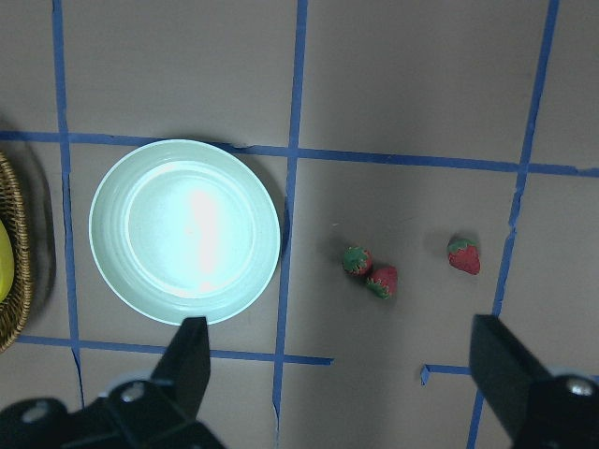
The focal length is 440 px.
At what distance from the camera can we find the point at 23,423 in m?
0.09

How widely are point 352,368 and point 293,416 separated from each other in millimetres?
95

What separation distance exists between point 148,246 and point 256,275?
12.1 centimetres

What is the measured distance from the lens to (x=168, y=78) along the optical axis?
1.426 ft

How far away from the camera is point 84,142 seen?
0.45 meters

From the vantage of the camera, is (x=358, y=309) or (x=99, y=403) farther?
(x=358, y=309)

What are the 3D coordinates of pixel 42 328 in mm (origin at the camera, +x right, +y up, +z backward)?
(-304, -122, -501)

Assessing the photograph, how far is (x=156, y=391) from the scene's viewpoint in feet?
0.34

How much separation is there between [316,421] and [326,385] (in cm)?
5.0

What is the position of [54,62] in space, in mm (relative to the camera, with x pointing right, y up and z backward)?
(-251, 160, -433)

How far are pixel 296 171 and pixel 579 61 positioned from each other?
0.30 metres

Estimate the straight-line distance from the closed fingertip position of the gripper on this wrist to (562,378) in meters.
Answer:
0.07

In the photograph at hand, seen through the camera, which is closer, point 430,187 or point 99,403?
point 99,403

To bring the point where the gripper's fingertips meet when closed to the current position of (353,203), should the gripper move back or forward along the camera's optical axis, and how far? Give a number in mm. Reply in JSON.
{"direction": "forward", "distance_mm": 302}

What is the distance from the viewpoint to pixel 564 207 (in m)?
0.46

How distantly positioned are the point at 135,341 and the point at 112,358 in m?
0.04

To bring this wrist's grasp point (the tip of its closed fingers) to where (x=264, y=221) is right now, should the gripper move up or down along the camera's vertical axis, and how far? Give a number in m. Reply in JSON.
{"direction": "up", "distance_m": 0.040}

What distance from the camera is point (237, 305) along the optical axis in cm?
46.7

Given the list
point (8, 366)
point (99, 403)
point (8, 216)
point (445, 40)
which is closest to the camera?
point (99, 403)

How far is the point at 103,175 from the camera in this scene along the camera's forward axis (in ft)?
1.50

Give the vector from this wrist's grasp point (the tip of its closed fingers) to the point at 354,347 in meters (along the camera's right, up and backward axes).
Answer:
(0.042, -0.104, -0.340)

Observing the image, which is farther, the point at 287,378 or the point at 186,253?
the point at 287,378

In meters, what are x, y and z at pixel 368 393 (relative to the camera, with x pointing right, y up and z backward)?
(0.072, -0.200, -0.513)

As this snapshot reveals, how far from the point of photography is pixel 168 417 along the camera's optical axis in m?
0.09

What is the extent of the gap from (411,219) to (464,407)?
0.788 feet

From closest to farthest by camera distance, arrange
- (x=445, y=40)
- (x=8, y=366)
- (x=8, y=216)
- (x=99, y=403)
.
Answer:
(x=99, y=403), (x=445, y=40), (x=8, y=216), (x=8, y=366)

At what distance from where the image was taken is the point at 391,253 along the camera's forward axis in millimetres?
473
